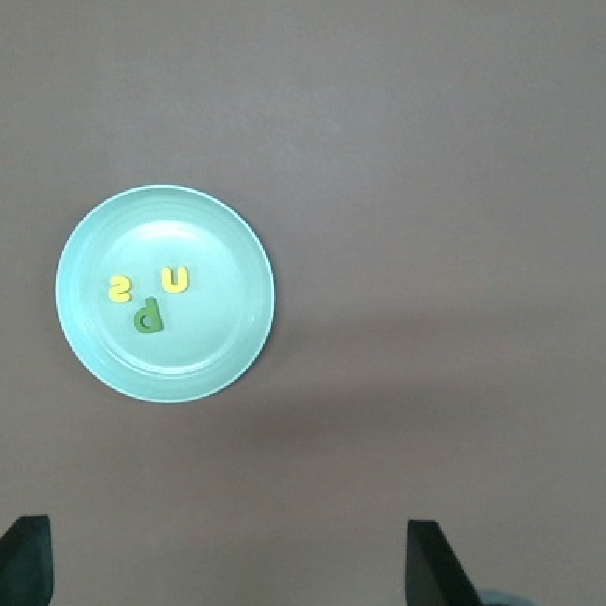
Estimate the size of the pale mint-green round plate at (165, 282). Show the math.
True size ≈ 19.8 cm
Edges: (56, 294), (273, 294)
Apparent size = 273 - 56 = 217 px
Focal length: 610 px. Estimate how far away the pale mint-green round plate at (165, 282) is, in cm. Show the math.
Depth = focal length · true size / apparent size = 610 · 19.8 / 217 = 55.7 cm
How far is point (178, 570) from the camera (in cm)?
61.2
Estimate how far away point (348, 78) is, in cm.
53.3
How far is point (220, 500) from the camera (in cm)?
60.0
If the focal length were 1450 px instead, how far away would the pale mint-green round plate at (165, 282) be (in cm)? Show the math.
Depth = focal length · true size / apparent size = 1450 · 19.8 / 217 = 132.3 cm
